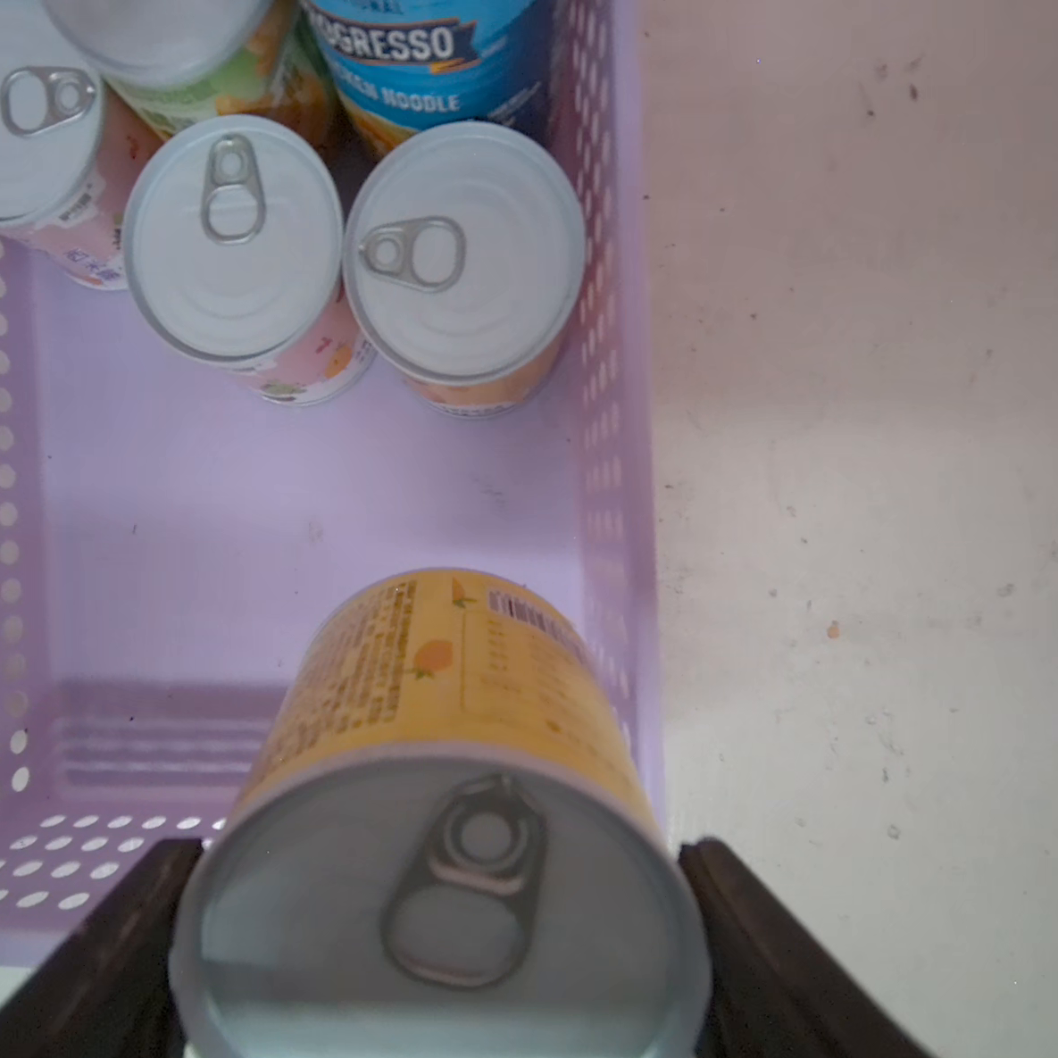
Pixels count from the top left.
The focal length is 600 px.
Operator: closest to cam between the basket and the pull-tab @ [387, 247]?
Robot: The pull-tab.
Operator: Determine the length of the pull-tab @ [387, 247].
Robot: 3.4 centimeters.
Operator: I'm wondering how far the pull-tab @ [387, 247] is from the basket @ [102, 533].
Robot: 17.7 centimeters.
